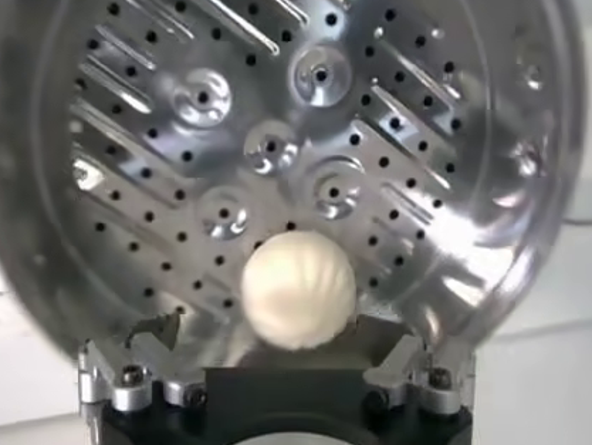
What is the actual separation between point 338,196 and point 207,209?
0.085 metres

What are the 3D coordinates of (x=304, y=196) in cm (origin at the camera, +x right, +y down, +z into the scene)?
(0.5, -1.6, 30.5)

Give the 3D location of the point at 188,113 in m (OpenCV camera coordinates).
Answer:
(-0.065, -0.065, 0.275)

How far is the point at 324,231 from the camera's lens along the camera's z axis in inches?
12.40

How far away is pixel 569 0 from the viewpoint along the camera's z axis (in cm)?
22.7

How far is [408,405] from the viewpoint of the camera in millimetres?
156

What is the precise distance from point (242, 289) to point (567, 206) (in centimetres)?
18.9

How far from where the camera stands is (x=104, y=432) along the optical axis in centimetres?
13.5

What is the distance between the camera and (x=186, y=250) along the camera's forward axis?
11.95 inches

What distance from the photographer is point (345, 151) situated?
0.300 metres

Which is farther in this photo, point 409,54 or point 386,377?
point 409,54

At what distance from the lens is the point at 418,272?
0.329m

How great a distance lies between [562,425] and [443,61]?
525 millimetres

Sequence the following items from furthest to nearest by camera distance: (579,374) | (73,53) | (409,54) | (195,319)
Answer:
(579,374) → (195,319) → (409,54) → (73,53)

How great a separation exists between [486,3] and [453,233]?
140 millimetres

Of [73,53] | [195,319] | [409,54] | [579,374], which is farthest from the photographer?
[579,374]

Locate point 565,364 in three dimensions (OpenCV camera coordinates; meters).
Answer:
(0.313, 0.166, 0.584)

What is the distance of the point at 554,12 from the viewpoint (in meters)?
0.230

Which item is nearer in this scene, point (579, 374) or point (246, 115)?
point (246, 115)

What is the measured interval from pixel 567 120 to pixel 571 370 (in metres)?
0.448

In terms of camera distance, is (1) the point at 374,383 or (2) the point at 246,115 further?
(2) the point at 246,115

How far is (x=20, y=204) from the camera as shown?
236 mm

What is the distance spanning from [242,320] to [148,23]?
0.197m
